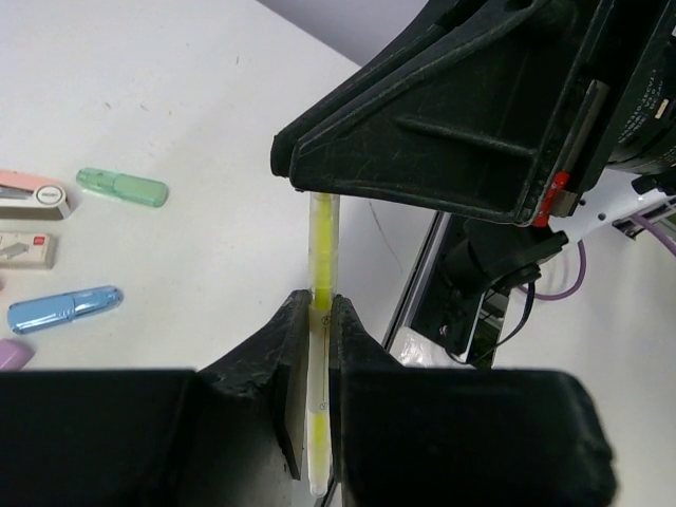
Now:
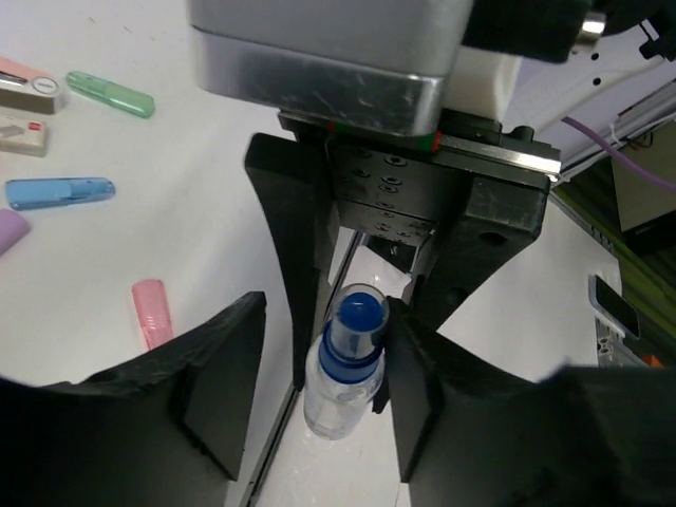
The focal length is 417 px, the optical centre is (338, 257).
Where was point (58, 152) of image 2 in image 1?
[65, 263]
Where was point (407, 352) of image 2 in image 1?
on the gripper
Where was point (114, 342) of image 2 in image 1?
hidden
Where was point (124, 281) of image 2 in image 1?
hidden
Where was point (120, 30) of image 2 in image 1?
[136, 110]
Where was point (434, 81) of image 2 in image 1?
moved
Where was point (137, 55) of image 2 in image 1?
[152, 136]
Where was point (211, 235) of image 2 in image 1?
[225, 335]
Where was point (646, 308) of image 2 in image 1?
out of view
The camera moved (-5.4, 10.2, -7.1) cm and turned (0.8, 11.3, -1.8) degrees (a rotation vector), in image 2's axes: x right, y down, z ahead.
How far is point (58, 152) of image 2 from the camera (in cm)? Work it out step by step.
Match in image 1: (65, 263)
Lens distortion: small
Without the rotation = (65, 263) rotated by (-0.8, -11.3, 1.8) degrees = (-72, 259)
Parallax in x = -72 - 58 = -130 px
Pixels from centre = -72 - 338 = -410 px
Depth = (focal length * move right - pixels from centre * move ahead) / parallax = (417 * (-5.4) - (-410) * (-7.1)) / (-130) = (-2251.8 - 2911) / (-130) = -5162.8 / (-130) = 39.7 cm
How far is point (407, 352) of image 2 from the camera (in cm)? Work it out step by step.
Match in image 1: it moves with the camera, so can't triangulate
Depth by eye: about 9.7 cm
